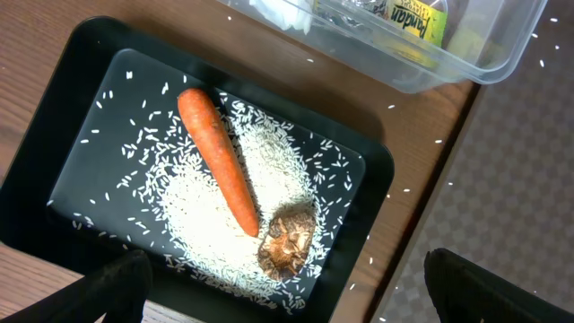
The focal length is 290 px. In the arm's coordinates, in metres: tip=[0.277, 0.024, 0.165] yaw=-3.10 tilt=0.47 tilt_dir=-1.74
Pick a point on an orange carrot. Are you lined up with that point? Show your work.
Orange carrot: at (198, 112)
Going straight down, the gripper lands at: (267, 199)
Gap right in the picture ≈ -0.057 m
Gap up in the picture ≈ 0.072 m
Picture right, in the arm's axes = (cos(yaw), sin(yaw)) = (cos(-3.10), sin(-3.10)) = (-0.999, -0.042)
Picture up, in the arm's axes = (-sin(yaw), cos(yaw)) = (0.042, -0.999)
Move = gap right × picture right + gap up × picture up = -0.057 × (-0.999, -0.042) + 0.072 × (0.042, -0.999) = (0.060, -0.070) m
Target = tip + move = (0.277, 0.024) + (0.060, -0.070) = (0.337, -0.046) m
Length of the move = √(0.060² + (-0.070)²) = 0.092 m
Lined up (within 0.02 m)? 0.092 ≥ 0.02, so no
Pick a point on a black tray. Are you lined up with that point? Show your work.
Black tray: at (34, 232)
Going straight down, the gripper lands at: (267, 199)
Gap right in the picture ≈ -0.191 m
Gap up in the picture ≈ -0.026 m
Picture right, in the arm's axes = (cos(yaw), sin(yaw)) = (cos(-3.10), sin(-3.10)) = (-0.999, -0.042)
Picture up, in the arm's axes = (-sin(yaw), cos(yaw)) = (0.042, -0.999)
Move = gap right × picture right + gap up × picture up = -0.191 × (-0.999, -0.042) + (-0.026) × (0.042, -0.999) = (0.190, 0.034) m
Target = tip + move = (0.277, 0.024) + (0.190, 0.034) = (0.467, 0.058) m
Length of the move = √(0.190² + 0.034²) = 0.193 m
Lined up (within 0.02 m)? 0.193 ≥ 0.02, so no
